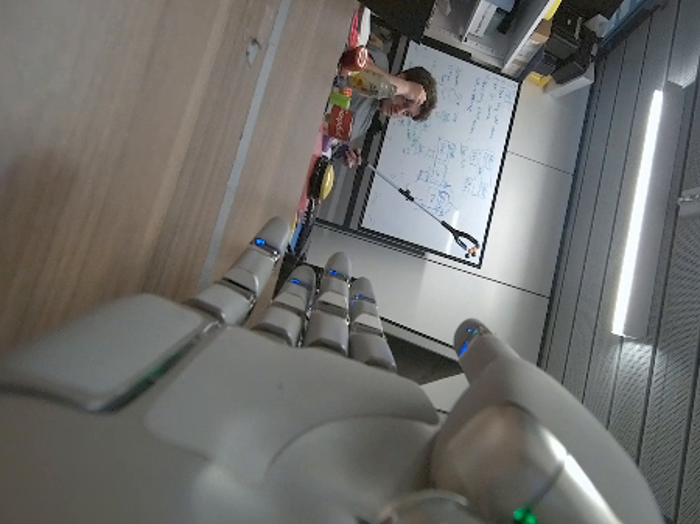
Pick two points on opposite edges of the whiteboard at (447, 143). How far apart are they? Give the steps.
Physical size ≈ 116.2 cm
Opposite edges: (419, 247), (470, 62)
Apparent size = sqrt((470 - 419)^2 + (247 - 62)^2) = 192 px
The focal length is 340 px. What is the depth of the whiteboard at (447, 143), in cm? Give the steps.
Distance = focal length * physical size / apparent size = 340 * 116.2 / 192 = 205.8 cm
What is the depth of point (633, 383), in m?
1.68
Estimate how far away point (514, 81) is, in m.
2.27
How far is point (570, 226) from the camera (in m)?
2.47
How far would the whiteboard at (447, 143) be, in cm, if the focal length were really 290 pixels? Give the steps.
Distance = focal length * physical size / apparent size = 290 * 116.2 / 192 = 175.5 cm
